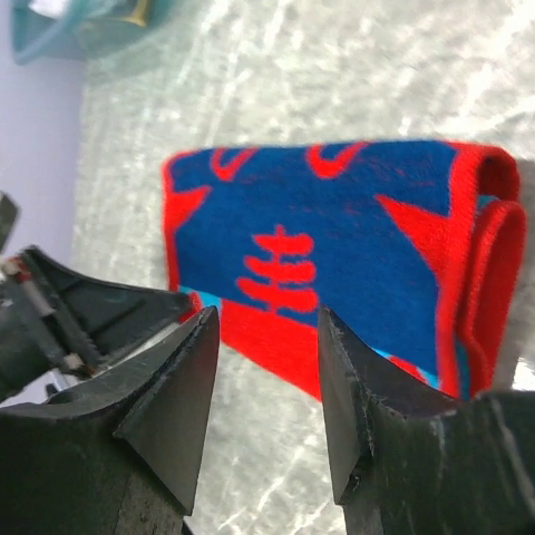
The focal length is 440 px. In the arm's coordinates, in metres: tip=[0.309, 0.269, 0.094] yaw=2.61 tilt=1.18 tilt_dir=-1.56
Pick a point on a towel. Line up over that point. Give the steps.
Towel: at (340, 234)
Where the gripper would land: (390, 312)
Error right in the image: about -0.031 m
Error up in the image: about 0.036 m
Image right, in the arm's axes = (cos(yaw), sin(yaw)) = (cos(2.61), sin(2.61)) = (-0.862, 0.507)
Image up, in the arm's axes = (-sin(yaw), cos(yaw)) = (-0.507, -0.862)
Move = error right * image right + error up * image up = -0.031 * (-0.862, 0.507) + 0.036 * (-0.507, -0.862) = (0.008, -0.047) m
New position = tip + move = (0.309, 0.269) + (0.008, -0.047) = (0.317, 0.222) m
Length of the move = sqrt(0.008^2 + (-0.047)^2) = 0.048 m
Lined up already (within 0.02 m)? 0.048 >= 0.02, so no
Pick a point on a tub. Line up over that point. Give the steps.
Tub: at (80, 19)
Where the gripper would land: (390, 312)
Error right in the image: about -0.258 m
Error up in the image: about 0.230 m
Image right, in the arm's axes = (cos(yaw), sin(yaw)) = (cos(2.61), sin(2.61)) = (-0.862, 0.507)
Image up, in the arm's axes = (-sin(yaw), cos(yaw)) = (-0.507, -0.862)
Move = error right * image right + error up * image up = -0.258 * (-0.862, 0.507) + 0.230 * (-0.507, -0.862) = (0.106, -0.329) m
New position = tip + move = (0.309, 0.269) + (0.106, -0.329) = (0.415, -0.060) m
Length of the move = sqrt(0.106^2 + (-0.329)^2) = 0.346 m
Lined up already (within 0.02 m)? 0.346 >= 0.02, so no
